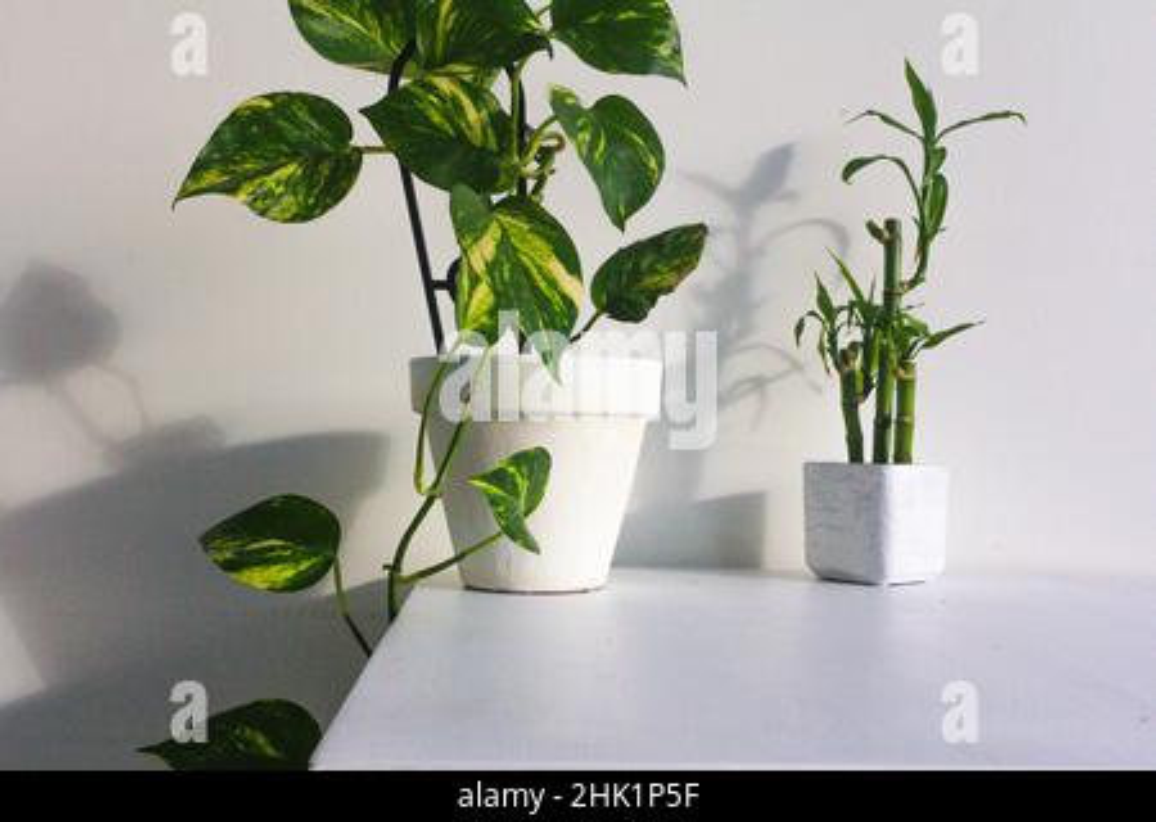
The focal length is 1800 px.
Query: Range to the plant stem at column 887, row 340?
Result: Approximately 107.3 centimeters.
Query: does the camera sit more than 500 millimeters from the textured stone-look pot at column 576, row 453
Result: yes
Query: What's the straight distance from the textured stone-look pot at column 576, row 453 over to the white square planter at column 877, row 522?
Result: About 18.8 centimeters, straight-line.
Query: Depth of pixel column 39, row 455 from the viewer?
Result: Roughly 114.4 centimeters.
